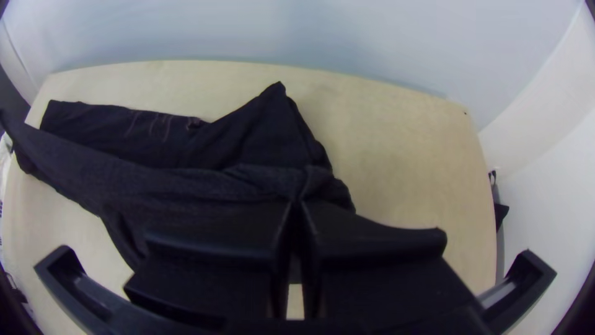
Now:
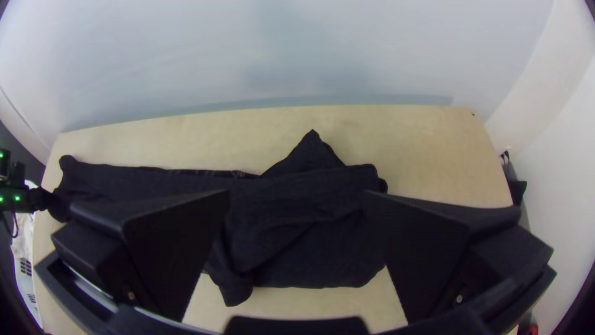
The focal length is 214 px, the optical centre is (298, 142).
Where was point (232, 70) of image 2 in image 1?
[218, 22]
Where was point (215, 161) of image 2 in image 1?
[179, 106]
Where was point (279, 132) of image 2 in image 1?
[249, 86]
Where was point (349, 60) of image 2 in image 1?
[338, 28]
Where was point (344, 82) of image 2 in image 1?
[331, 52]
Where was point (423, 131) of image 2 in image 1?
[406, 114]
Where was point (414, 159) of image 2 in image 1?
[390, 139]
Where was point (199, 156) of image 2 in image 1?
[166, 99]
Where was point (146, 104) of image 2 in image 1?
[132, 49]
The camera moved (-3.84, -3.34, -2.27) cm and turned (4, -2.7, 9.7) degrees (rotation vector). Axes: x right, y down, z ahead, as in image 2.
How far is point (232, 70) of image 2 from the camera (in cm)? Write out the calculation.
Same point in image 1: (218, 22)
Lens distortion: too large to triangulate
Depth by eye ~ 35.1 cm
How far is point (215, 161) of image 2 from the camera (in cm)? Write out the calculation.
Same point in image 1: (179, 106)
Lens distortion: too large to triangulate
Depth by eye ~ 30.1 cm
